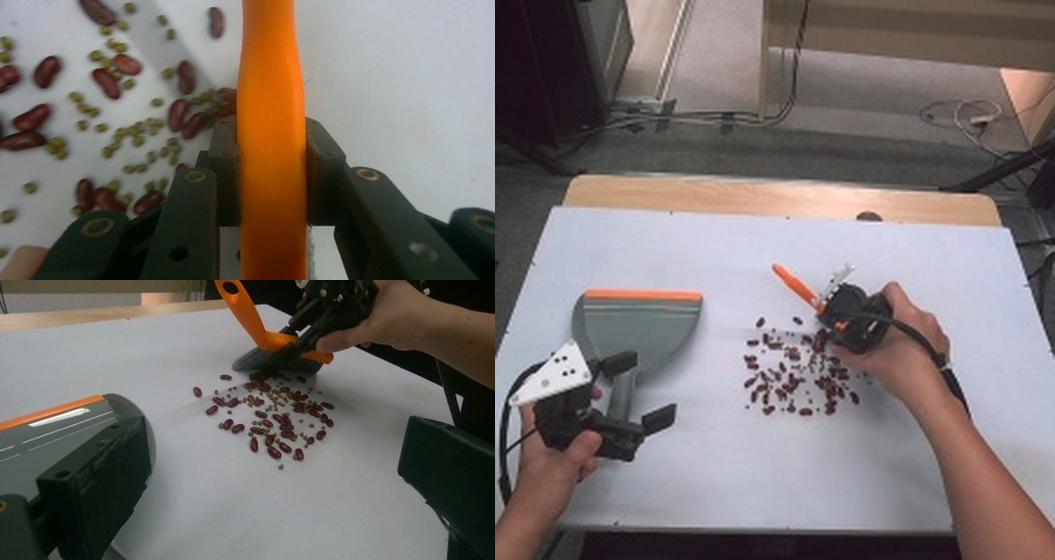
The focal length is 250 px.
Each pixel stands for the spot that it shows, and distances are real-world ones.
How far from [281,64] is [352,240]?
0.05 m

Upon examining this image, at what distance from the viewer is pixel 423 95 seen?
0.595ft

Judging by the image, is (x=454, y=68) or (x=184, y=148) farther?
(x=454, y=68)

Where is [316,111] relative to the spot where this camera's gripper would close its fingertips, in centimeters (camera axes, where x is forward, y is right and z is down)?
(4.0, 3.3, -2.4)

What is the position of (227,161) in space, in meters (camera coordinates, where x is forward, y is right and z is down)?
(0.067, -0.005, 0.006)

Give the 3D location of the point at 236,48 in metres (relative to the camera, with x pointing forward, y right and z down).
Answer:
(0.138, -0.006, -0.050)

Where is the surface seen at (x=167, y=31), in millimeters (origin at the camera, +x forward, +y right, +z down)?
(127, -40, -55)

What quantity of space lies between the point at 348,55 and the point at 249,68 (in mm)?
117

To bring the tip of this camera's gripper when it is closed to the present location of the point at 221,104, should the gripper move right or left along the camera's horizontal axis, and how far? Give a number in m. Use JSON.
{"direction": "left", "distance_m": 0.022}

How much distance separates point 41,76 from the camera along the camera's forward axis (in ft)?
0.36

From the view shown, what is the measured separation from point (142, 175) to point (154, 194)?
11mm

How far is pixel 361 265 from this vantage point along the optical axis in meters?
0.06

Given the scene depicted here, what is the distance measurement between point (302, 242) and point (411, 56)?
172mm

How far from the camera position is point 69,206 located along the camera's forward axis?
0.11 metres

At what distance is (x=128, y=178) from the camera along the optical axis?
4.69 inches

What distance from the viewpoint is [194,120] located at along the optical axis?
127mm

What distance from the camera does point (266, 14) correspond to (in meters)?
0.07

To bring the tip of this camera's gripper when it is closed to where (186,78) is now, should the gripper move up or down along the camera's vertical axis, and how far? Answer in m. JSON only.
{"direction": "up", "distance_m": 0.037}

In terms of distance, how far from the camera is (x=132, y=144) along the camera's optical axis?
12.0cm

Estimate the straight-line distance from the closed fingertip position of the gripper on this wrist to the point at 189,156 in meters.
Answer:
0.04

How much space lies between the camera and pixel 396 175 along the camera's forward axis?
17.1 cm

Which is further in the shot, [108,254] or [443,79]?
[443,79]

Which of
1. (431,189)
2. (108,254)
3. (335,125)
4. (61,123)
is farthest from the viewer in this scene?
(431,189)

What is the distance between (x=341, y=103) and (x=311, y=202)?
0.10 m

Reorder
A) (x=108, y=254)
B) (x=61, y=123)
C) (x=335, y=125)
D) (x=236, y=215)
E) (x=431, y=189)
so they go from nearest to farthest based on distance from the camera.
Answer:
(x=108, y=254) < (x=236, y=215) < (x=61, y=123) < (x=335, y=125) < (x=431, y=189)

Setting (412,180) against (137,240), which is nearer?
(137,240)

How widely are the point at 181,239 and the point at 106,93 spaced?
96 mm
